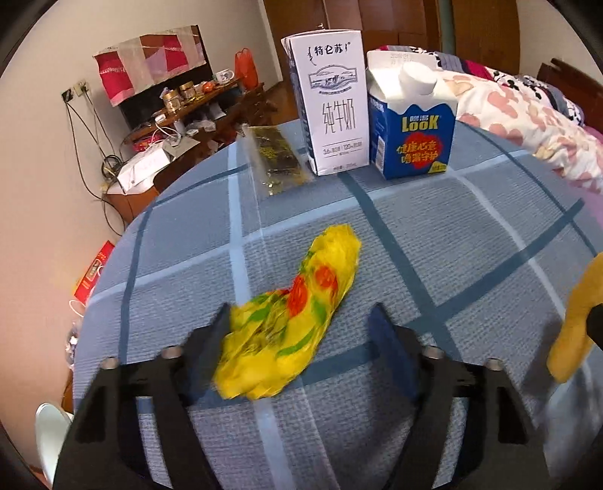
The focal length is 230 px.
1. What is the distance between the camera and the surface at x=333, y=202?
0.183 m
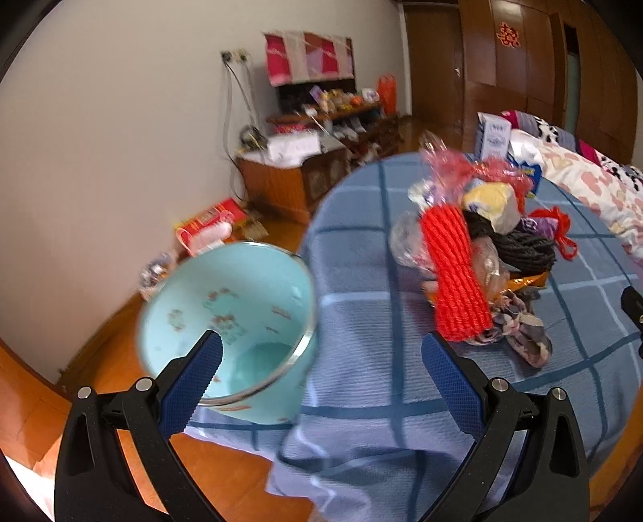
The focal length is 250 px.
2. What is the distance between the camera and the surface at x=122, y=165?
0.797 m
